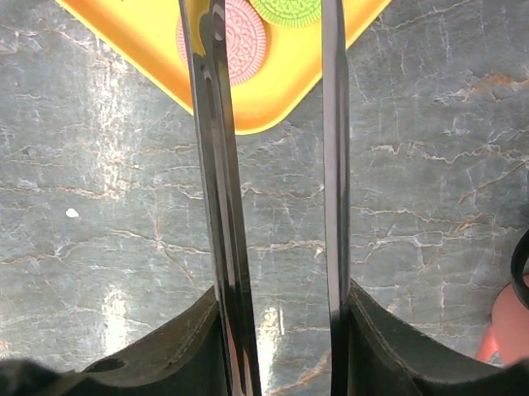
the pink macaron located at (248, 44) observed depth: 20.7cm
L/R of the pink macaron located at (248, 44) w.r.t. gripper: Left
